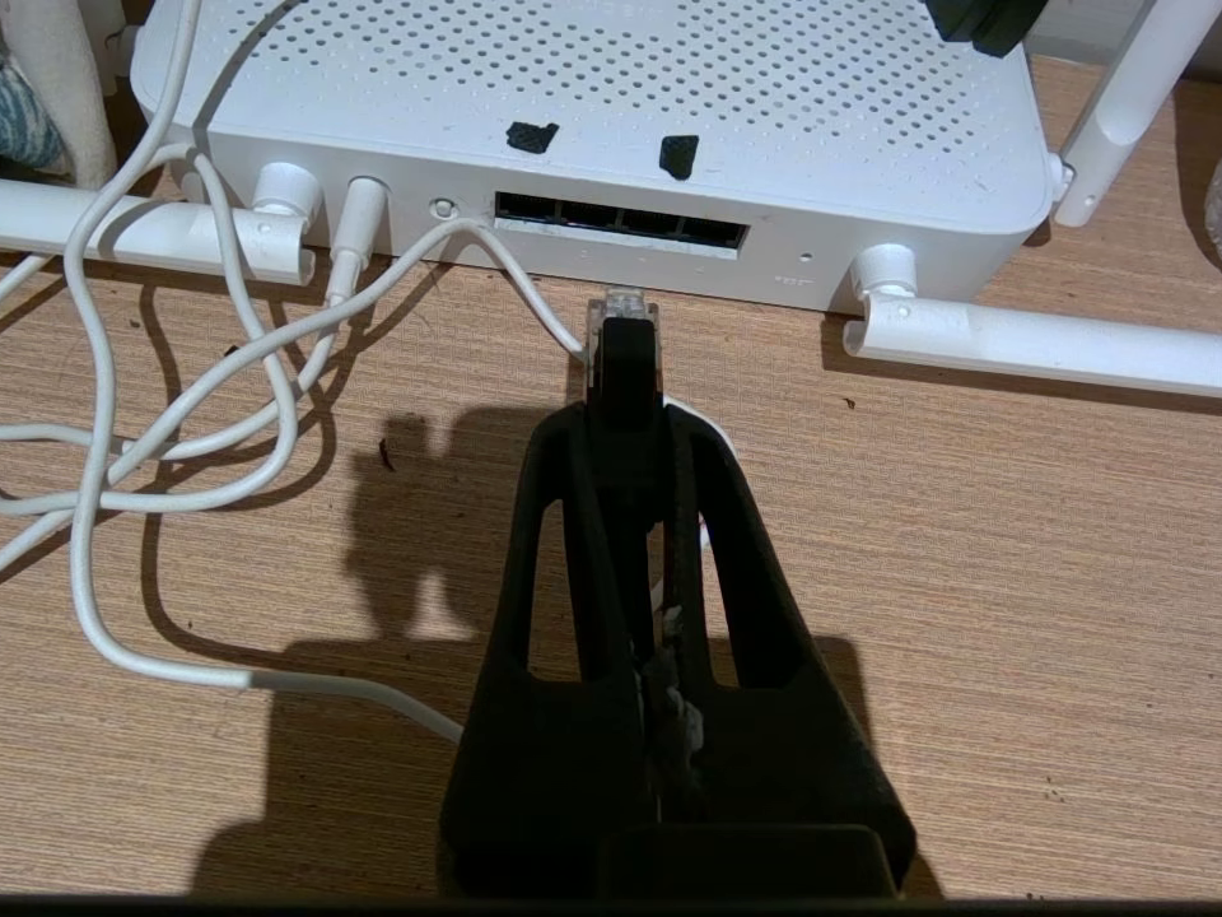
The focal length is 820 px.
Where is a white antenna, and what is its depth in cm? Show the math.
Pixel: (1125, 110)
Opposite edges: (1099, 85), (1152, 117)
Span in the image = √((1152 - 1099)² + (117 - 85)²) = 62 px
Actual span ≈ 1.4 cm
Depth = focal length · actual span / span in the image = 820 · 1.4 / 62 = 18.5 cm
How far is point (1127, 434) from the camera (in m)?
0.196
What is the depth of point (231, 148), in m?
0.168
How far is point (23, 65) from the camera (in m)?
0.166
